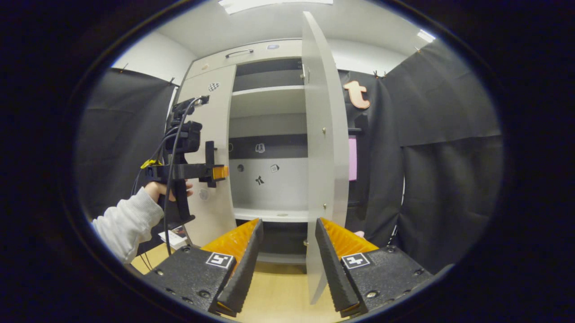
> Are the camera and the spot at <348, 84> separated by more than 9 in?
Yes
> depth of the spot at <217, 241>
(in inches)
3.3 in
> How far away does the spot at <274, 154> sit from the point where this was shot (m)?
0.430 m
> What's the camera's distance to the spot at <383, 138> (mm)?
489 mm
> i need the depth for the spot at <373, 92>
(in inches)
18.6 in
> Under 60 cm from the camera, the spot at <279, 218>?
Yes
